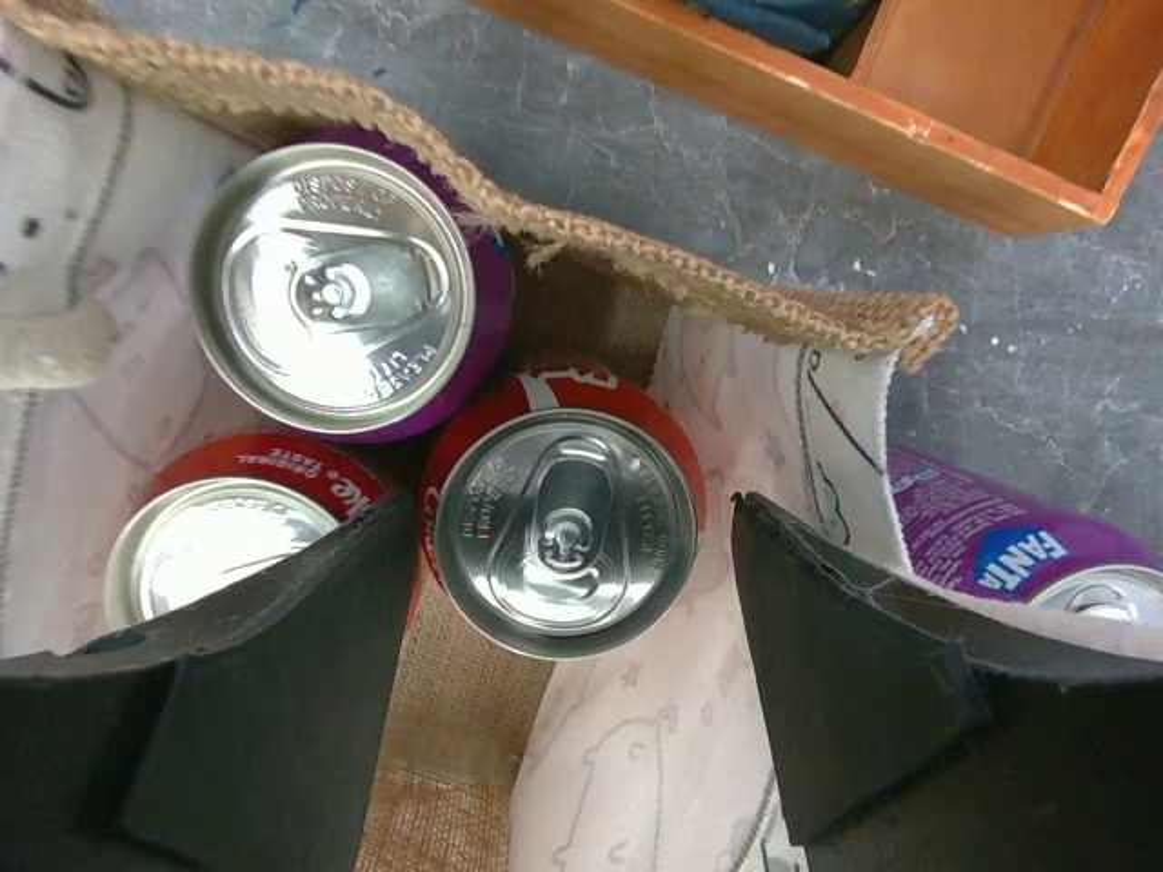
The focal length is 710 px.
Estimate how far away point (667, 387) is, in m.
0.22
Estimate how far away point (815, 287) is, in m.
0.25
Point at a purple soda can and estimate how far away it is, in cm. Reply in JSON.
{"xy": [353, 309], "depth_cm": 13.3}
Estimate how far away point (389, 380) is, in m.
0.14
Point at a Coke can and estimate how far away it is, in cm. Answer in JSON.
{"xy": [564, 489], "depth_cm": 14.2}
